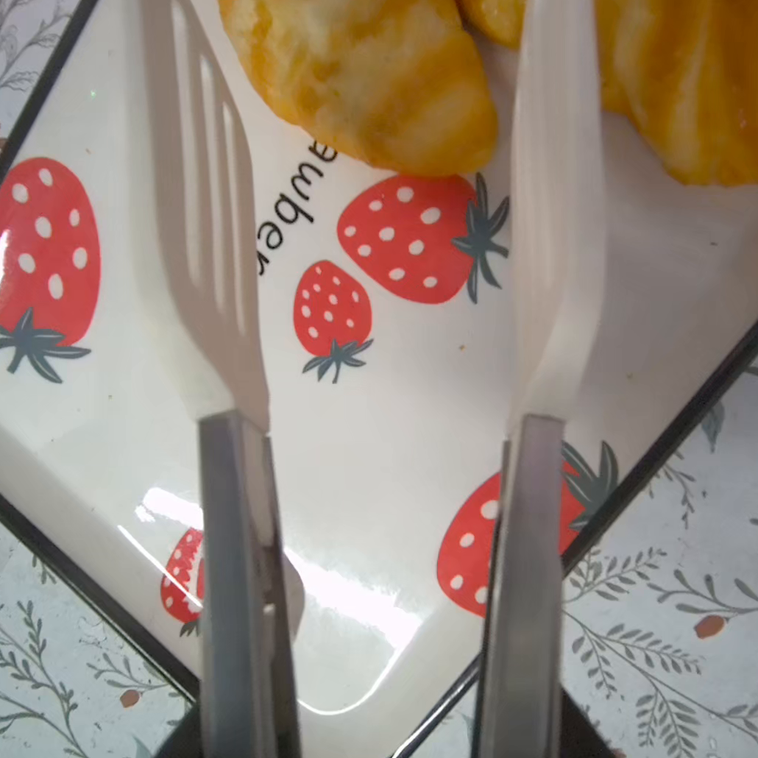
What lateral and vertical jog brings the TCP onto the line toward the glossy golden-orange striped roll located at <354, 46>? Roughly is fine. -> left by 11 mm, up by 111 mm
Side offset from my fingertips to the strawberry tray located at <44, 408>? Roughly is fine. -> left by 153 mm
Robot, how far forward along the approach axis is the strawberry tray from your fingertips? Roughly is fine. -> 132 mm
What is the distance between the camera and the glossy golden-orange striped roll located at <354, 46>? Roughly is fine. -> 148 mm
